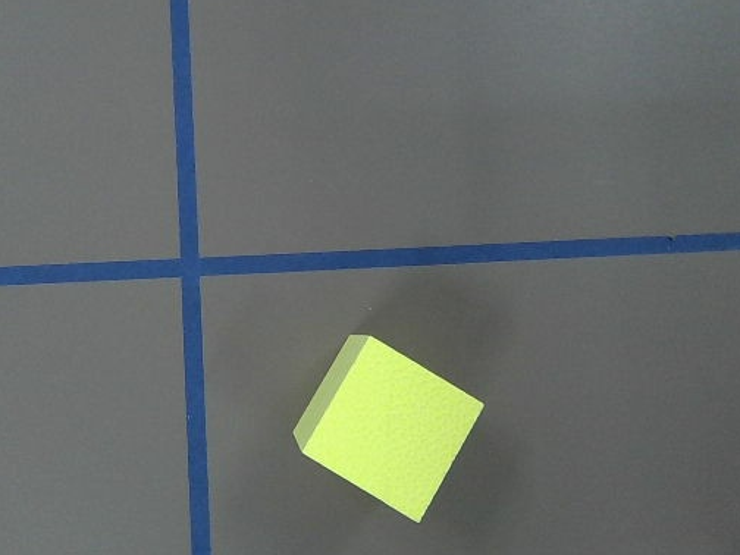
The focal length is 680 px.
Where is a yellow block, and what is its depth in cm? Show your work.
Position in the image: (386, 425)
Edges: (351, 483), (421, 367)
Span in the image = √((421 − 351)² + (483 − 367)²) = 135 px
True span ≈ 5.9 cm
Distance from the camera = focal length × true span ÷ span in the image = 680 × 5.9 ÷ 135 = 29.7 cm
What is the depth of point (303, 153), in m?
0.371
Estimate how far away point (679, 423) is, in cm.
37.2
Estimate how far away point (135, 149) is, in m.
0.367
